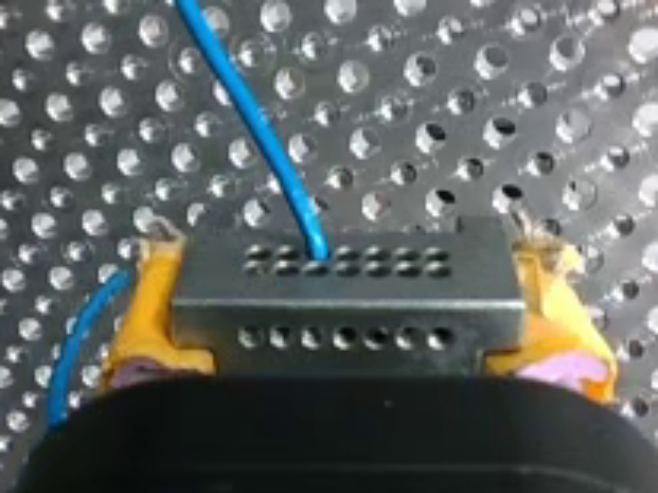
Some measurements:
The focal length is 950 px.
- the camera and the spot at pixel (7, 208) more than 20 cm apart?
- Yes.
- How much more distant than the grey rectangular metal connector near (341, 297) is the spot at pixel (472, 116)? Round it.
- Around 18 cm.
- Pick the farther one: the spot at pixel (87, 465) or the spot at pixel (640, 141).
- The spot at pixel (640, 141).
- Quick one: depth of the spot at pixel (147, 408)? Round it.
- Around 9 cm.
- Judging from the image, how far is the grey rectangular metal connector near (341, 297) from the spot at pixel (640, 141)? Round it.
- Around 19 cm.
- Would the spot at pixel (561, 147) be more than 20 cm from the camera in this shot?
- Yes.
